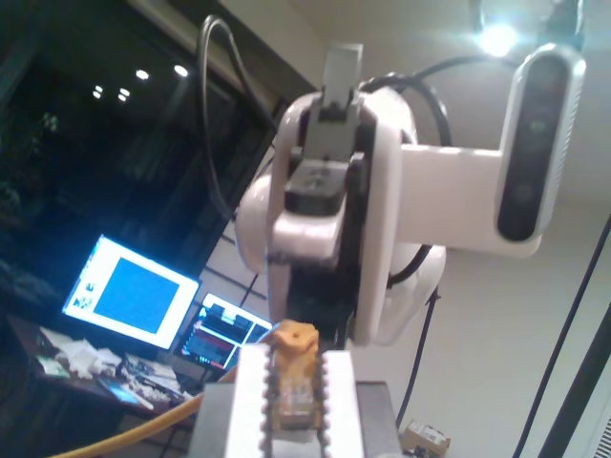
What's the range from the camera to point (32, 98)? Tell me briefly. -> I'd say 7.4 ft.
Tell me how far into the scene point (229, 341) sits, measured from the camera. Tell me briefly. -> Around 7.4 ft.
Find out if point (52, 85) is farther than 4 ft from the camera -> Yep.
